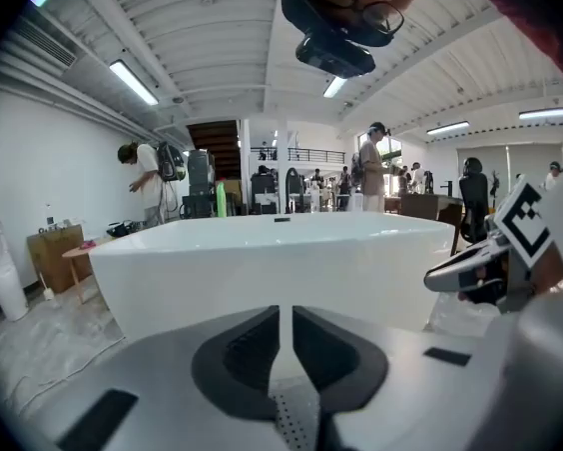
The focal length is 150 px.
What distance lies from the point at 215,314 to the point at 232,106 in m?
3.796

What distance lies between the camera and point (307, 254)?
331 millimetres

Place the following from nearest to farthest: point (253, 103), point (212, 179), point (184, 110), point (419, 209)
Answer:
point (419, 209) → point (184, 110) → point (253, 103) → point (212, 179)

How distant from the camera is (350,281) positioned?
356 mm

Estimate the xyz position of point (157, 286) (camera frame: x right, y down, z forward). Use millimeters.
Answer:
(-312, 148, 301)

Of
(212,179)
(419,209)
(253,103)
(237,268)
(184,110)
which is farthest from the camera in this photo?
(212,179)

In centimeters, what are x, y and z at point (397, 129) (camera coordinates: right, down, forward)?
(323.9, -277.2, 319.8)

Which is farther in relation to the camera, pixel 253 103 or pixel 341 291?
pixel 253 103

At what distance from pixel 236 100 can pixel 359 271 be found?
12.139ft

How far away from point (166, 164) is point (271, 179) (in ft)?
7.637

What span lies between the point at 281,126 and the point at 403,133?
11.189ft

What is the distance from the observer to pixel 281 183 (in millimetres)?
3214

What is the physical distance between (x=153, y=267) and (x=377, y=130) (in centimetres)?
221.0

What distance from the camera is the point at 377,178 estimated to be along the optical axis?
1496 mm

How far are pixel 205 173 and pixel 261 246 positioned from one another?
3506mm

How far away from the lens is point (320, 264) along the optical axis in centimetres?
34.0

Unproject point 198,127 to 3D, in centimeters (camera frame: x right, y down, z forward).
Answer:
(-204.2, -239.7, 309.7)

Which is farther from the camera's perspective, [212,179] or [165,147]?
[212,179]

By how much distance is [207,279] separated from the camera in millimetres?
313

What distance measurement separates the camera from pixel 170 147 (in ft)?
4.075

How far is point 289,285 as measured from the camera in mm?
342

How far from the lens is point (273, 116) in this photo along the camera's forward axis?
3.007 m

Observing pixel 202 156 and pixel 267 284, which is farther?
pixel 202 156
